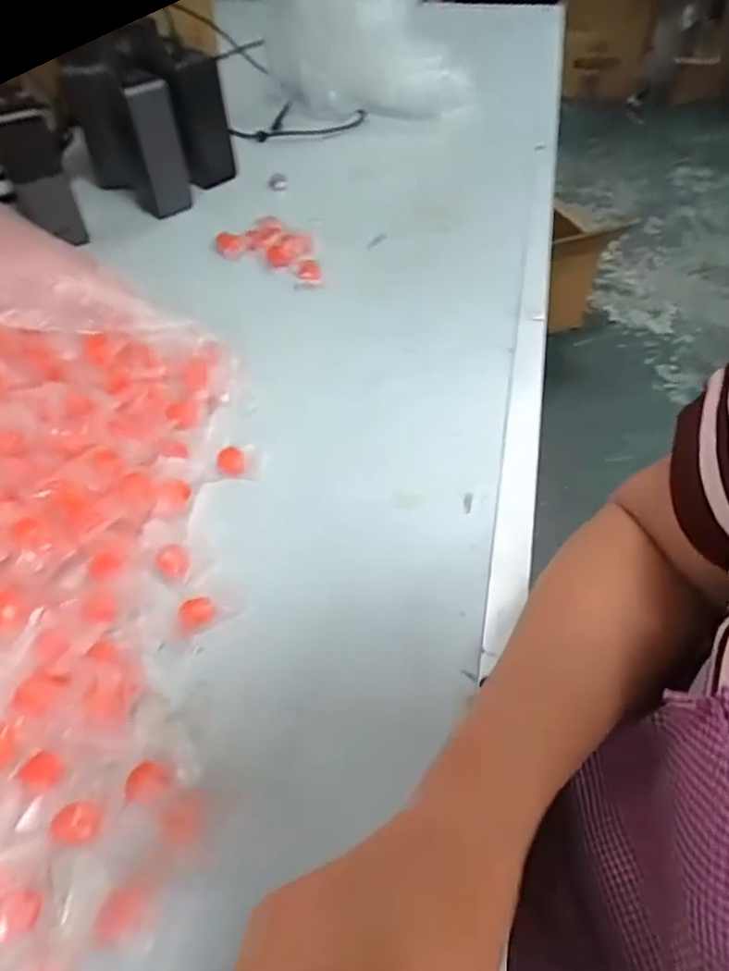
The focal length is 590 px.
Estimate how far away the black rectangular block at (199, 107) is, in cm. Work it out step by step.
Edge pixels: (185, 47), (212, 187)
Physical span ≈ 16.3 cm
Span in the image = √((212 − 185)² + (187 − 47)²) = 143 px
Distance = focal length × physical span ÷ span in the image = 590 × 16.3 ÷ 143 = 67.3 cm
